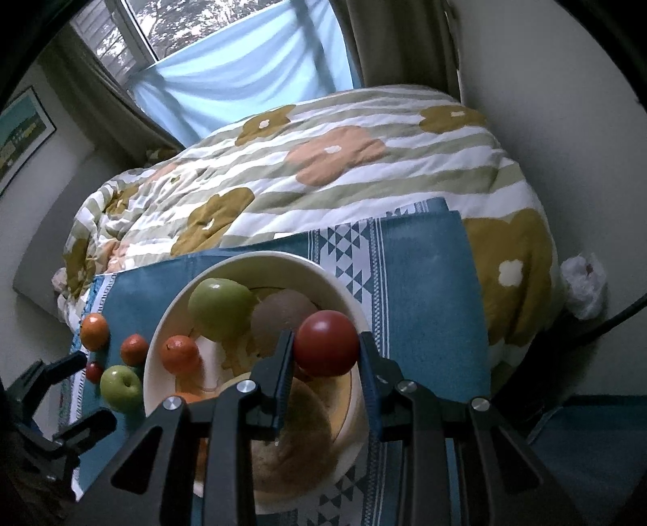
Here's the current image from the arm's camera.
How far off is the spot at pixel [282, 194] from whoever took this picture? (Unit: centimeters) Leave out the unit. 59.9
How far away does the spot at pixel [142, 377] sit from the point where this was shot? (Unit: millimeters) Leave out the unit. 204
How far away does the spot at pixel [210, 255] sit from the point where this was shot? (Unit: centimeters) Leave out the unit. 27.1
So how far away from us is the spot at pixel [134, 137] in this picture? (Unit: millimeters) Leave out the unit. 1093
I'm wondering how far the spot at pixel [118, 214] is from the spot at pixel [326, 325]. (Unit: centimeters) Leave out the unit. 130.0
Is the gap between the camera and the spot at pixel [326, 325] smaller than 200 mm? Yes.
